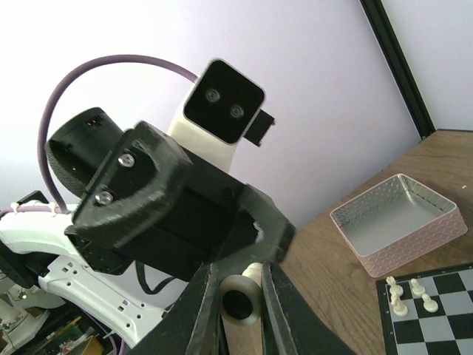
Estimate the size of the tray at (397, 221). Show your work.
Actual size ~ 18.8 cm
Edge pixels: (349, 245), (444, 196)
Size in the image = sqrt((444 - 349)**2 + (245 - 196)**2) = 107 px
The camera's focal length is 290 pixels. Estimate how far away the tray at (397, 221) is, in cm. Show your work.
Distance from the camera = focal length * actual size / size in the image = 290 * 18.8 / 107 = 51.0 cm
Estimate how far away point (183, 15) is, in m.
0.64
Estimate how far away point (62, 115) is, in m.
0.64
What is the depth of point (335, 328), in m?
0.45
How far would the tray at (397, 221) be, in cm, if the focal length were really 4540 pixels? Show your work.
Distance from the camera = focal length * actual size / size in the image = 4540 * 18.8 / 107 = 797.7 cm
